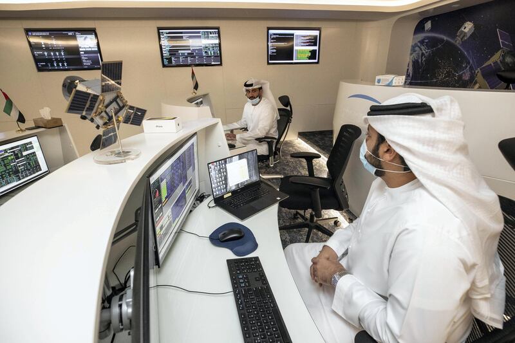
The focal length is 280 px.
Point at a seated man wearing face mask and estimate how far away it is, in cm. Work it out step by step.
Location: (256, 116)
Edges: (251, 149), (262, 80)
Span in pixels = sqrt((262 - 251)**2 + (149 - 80)**2) = 70 px
Physical span ~ 75.0 cm
Depth = focal length * physical span / span in pixels = 280 * 75.0 / 70 = 300.0 cm
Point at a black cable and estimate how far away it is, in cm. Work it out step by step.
Location: (190, 291)
Edges: (150, 287), (232, 292)
Span in pixels = sqrt((232 - 150)**2 + (292 - 287)**2) = 82 px
Physical span ~ 27.1 cm
Depth = focal length * physical span / span in pixels = 280 * 27.1 / 82 = 92.5 cm
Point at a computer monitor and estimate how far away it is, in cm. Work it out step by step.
Location: (174, 193)
Edges: (159, 265), (193, 135)
Span in pixels = sqrt((193 - 159)**2 + (265 - 135)**2) = 134 px
Physical span ~ 51.6 cm
Depth = focal length * physical span / span in pixels = 280 * 51.6 / 134 = 107.8 cm
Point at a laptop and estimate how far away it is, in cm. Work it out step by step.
Location: (241, 186)
Edges: (213, 161), (267, 207)
Span in pixels = sqrt((267 - 213)**2 + (207 - 161)**2) = 71 px
Physical span ~ 35.7 cm
Depth = focal length * physical span / span in pixels = 280 * 35.7 / 71 = 140.8 cm
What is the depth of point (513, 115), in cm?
127.8
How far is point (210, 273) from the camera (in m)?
1.007
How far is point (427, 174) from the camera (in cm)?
83.4
